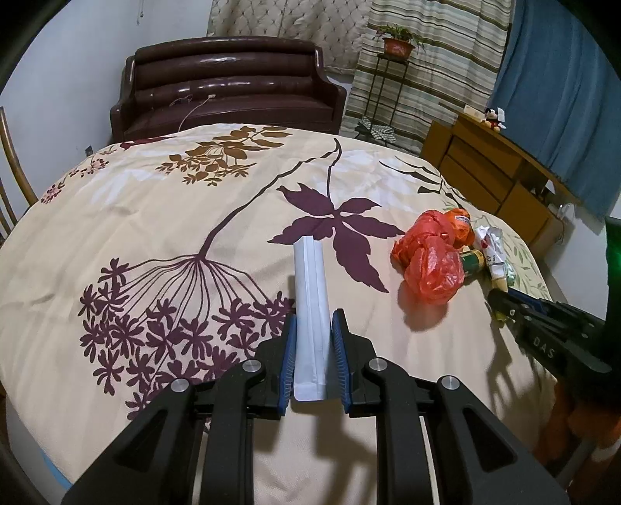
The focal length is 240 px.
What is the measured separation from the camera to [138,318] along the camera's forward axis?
0.394 feet

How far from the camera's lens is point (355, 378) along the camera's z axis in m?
0.074

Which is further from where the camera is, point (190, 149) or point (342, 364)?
point (190, 149)

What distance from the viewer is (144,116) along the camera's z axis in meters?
1.208

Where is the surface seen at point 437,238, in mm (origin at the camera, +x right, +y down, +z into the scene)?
(89, -17, 156)

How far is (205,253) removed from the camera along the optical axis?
166mm

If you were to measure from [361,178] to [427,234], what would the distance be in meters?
0.140

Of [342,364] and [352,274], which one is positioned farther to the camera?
[352,274]

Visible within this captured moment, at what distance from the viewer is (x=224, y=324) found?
133 mm

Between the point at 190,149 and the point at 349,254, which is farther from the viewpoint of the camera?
the point at 190,149

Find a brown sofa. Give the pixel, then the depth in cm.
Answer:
[233,89], 157.4 cm

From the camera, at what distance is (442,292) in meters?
0.142

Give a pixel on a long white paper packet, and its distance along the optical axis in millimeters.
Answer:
(309, 279), 132 millimeters

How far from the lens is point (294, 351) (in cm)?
10.4

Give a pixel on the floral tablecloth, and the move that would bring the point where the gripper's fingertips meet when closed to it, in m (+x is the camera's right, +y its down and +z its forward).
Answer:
(155,217), offset (-0.146, -0.075, 0.052)

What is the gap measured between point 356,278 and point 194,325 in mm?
117

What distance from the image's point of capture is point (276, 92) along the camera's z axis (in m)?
1.762

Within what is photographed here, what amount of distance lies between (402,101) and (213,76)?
70.29 inches

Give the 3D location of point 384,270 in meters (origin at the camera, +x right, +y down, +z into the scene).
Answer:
(0.057, 0.007, 0.186)

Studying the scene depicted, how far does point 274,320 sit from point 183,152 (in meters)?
0.280
